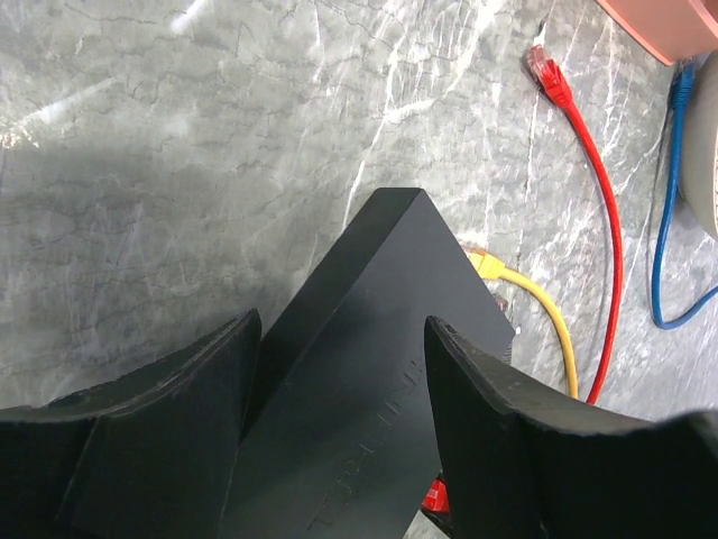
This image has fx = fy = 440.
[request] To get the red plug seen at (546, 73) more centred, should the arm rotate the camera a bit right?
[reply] Yes
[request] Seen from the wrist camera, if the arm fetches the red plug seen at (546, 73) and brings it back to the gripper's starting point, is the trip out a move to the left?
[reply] No
